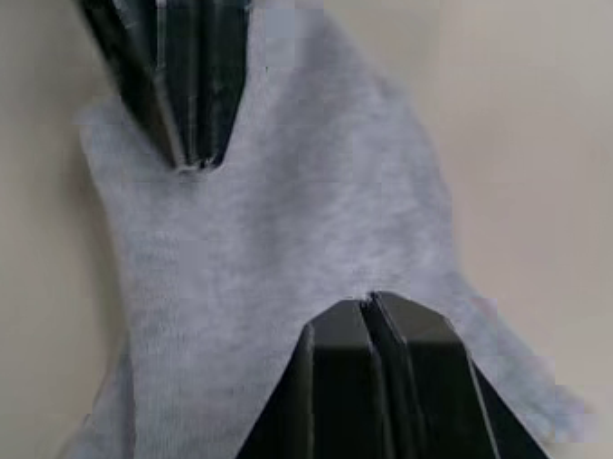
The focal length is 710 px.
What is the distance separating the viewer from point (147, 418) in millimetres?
119

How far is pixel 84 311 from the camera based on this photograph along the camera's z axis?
0.135 m

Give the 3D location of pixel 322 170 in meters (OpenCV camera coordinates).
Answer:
(0.003, -0.012, 0.149)

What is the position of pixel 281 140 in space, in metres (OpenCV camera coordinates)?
(-0.005, -0.019, 0.155)

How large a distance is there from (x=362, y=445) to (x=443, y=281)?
0.300 ft

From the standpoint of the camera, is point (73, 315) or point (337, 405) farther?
point (73, 315)

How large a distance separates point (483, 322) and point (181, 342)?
2.48 inches

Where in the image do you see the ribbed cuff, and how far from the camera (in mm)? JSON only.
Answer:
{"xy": [219, 360], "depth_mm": 125}

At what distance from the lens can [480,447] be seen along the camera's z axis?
0.063 meters

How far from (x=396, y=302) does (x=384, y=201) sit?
0.065 m

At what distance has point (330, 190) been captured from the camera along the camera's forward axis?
14.7 centimetres

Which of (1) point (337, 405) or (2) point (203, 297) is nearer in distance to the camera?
(1) point (337, 405)

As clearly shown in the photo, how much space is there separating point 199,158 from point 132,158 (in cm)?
1.9

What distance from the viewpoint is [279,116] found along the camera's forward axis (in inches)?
6.26

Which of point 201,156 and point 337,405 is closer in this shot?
point 337,405

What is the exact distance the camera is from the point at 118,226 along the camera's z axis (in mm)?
134

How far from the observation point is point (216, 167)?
13.3cm

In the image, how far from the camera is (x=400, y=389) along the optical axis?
67 millimetres
